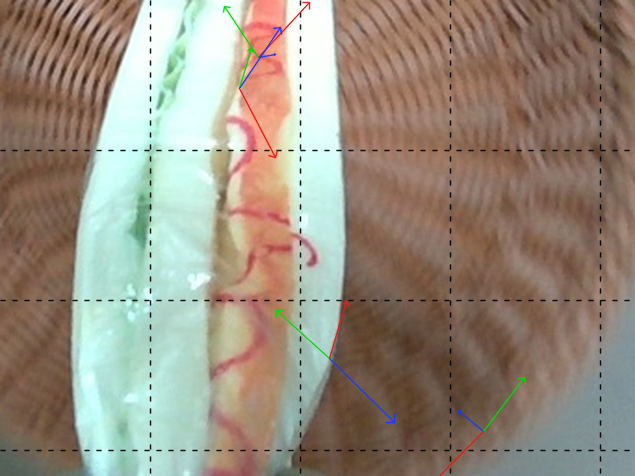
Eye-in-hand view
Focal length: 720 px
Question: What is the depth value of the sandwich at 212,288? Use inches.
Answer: Estimated at 5.3in.

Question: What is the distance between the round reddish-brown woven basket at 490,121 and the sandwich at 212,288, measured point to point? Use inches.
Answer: Looks like 7.0in.

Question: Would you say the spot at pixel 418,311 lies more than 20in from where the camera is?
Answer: No.

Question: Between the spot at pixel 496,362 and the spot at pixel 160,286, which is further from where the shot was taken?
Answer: The spot at pixel 496,362 lies farther out.

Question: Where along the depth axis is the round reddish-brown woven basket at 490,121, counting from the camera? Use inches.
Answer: Somewhere near 11.0in.

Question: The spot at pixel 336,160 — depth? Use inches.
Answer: The depth is 6.2in.

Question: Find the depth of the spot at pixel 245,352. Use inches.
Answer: The camera is 5.2in from the spot at pixel 245,352.

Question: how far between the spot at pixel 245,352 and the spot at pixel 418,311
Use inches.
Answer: Looks like 6.7in.

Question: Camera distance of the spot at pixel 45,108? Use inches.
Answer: 11.3in or so.

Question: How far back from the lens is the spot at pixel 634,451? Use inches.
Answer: Looks like 12.5in.

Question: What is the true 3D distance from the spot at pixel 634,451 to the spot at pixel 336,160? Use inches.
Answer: I get 9.1in.

